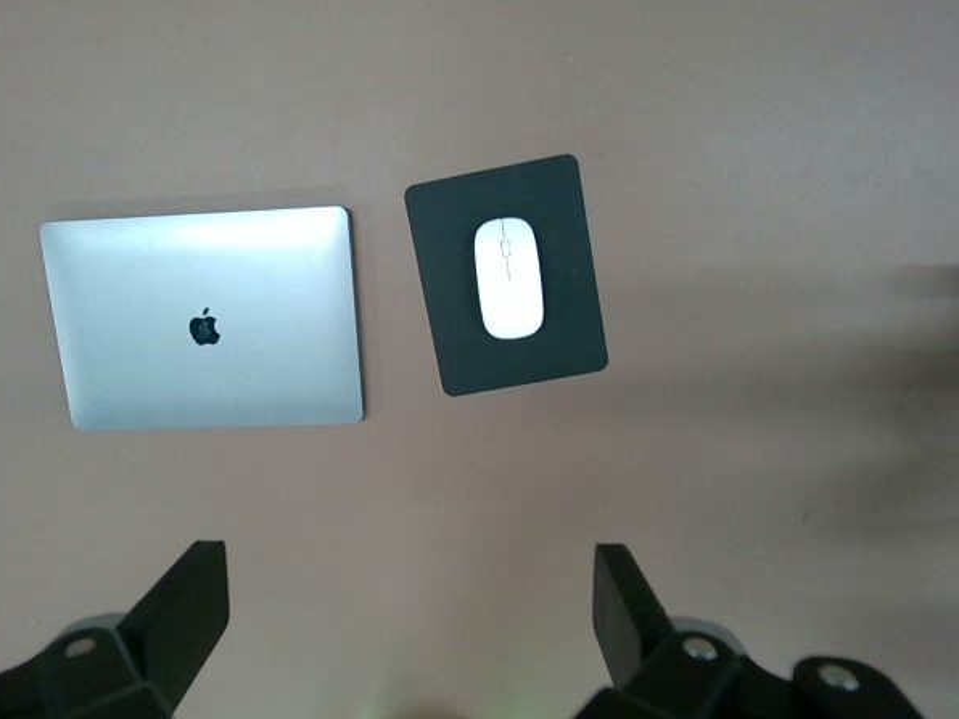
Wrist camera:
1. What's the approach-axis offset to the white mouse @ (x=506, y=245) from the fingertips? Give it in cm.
41.5
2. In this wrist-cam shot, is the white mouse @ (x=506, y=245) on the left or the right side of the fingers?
right
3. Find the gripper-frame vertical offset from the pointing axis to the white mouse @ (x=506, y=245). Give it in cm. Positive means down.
-11.2
